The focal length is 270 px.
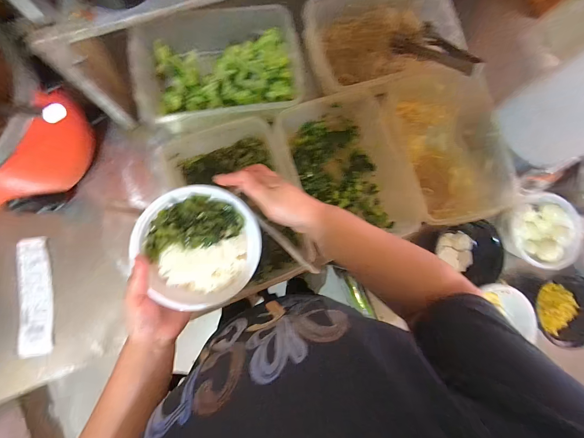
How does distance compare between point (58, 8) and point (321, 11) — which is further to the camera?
point (321, 11)

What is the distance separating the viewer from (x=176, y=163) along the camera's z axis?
548mm

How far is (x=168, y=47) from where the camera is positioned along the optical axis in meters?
0.566

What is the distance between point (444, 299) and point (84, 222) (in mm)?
686

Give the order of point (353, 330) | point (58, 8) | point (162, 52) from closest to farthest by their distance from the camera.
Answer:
point (353, 330), point (58, 8), point (162, 52)

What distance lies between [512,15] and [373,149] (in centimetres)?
58.8

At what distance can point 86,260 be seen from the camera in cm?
59.8

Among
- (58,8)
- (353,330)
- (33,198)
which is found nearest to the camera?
(353,330)

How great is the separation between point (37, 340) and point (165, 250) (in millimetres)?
388

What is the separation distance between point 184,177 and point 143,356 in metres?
0.346

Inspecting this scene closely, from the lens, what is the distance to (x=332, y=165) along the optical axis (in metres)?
0.595

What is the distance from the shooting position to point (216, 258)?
0.381 metres

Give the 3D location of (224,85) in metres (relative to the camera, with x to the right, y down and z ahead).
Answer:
(-0.144, -0.284, 0.578)

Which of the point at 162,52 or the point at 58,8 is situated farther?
the point at 162,52

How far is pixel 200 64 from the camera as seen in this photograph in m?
0.586

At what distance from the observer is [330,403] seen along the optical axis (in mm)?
213

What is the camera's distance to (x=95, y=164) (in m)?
0.573

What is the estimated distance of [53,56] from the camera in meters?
0.357

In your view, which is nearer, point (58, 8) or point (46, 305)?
point (58, 8)

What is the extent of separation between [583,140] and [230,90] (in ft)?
2.167

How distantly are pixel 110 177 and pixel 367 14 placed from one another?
2.182 ft

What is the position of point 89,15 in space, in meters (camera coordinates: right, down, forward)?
(-0.259, -0.260, 0.347)

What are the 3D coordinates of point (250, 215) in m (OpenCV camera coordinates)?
(-0.060, -0.005, 0.389)
